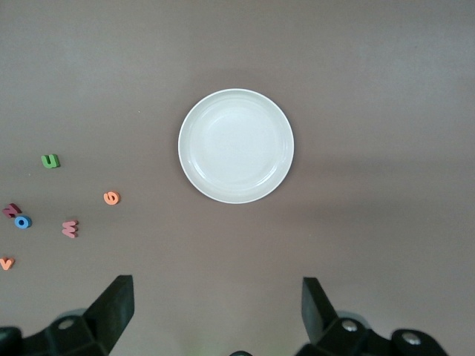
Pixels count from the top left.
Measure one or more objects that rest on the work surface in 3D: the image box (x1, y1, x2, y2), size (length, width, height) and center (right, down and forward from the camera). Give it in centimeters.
1. white plate: [178, 89, 294, 204], [19.4, 19.3, 2.0], [-0.2, -5.3, 50.7] cm

